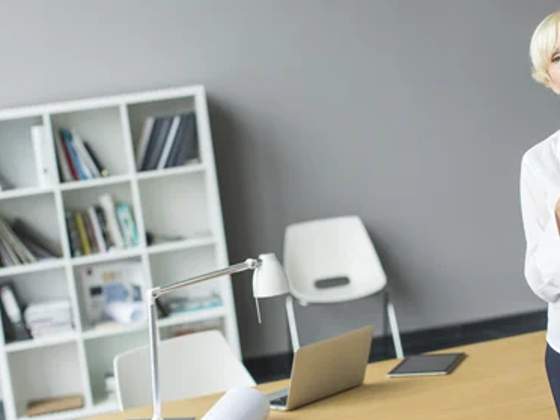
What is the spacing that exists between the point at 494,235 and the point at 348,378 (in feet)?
11.7

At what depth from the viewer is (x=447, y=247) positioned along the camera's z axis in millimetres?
6174

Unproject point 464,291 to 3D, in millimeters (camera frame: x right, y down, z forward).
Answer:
(1133, 500, 6216)

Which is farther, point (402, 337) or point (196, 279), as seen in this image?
point (402, 337)

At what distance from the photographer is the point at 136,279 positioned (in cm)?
573

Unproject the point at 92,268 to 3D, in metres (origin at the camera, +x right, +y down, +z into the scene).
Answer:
(-1.03, 0.32, 5.68)

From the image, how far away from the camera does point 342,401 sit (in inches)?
109

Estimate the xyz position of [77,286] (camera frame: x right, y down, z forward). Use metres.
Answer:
(-1.11, 0.42, 5.67)

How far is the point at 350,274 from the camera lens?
18.9 ft

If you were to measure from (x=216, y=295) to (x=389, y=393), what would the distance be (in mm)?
3082

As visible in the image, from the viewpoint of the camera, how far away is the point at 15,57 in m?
5.67

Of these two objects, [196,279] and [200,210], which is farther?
[200,210]

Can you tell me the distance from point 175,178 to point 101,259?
65 cm

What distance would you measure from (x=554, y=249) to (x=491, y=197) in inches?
161

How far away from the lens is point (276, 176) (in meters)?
5.96

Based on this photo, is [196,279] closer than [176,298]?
Yes

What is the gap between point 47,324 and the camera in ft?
18.2

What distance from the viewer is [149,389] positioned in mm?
3254

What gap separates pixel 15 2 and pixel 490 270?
10.4 feet

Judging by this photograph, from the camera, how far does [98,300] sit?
5713 millimetres

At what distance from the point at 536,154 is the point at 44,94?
154 inches
